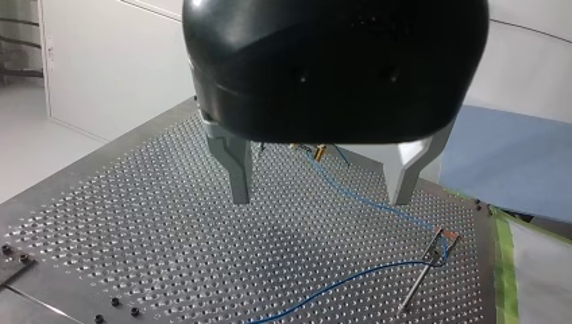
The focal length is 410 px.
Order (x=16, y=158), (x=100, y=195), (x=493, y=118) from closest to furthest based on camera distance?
(x=100, y=195), (x=493, y=118), (x=16, y=158)

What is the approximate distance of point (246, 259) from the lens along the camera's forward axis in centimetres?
66.1

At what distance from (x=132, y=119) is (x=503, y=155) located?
1.513m

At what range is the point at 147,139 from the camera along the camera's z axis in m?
0.876

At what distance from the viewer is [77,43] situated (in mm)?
1765

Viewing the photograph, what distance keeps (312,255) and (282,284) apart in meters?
0.091

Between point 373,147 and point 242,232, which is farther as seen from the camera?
point 373,147

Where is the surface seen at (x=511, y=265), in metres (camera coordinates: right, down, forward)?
(0.447, 0.183, 0.832)

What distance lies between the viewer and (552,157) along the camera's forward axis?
46.01 inches

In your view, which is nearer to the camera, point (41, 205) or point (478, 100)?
point (41, 205)

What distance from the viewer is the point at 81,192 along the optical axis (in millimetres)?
694

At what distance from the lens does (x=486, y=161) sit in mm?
1156

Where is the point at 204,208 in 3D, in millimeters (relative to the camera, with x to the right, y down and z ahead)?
(-156, 61, 740)

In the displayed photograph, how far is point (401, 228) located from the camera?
2.758 feet

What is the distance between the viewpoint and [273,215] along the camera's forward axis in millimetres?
773

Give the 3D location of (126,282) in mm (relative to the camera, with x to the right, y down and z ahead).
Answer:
(-228, 149, 569)

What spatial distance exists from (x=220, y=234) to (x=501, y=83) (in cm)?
127.3

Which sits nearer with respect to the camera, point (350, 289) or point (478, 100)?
point (350, 289)

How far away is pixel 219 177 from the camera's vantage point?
830 millimetres

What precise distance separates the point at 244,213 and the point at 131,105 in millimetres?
1306

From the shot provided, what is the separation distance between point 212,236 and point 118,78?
136.8 centimetres

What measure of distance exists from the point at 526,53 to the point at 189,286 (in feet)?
4.637

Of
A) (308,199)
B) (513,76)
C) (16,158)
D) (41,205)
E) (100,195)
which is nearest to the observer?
(41,205)
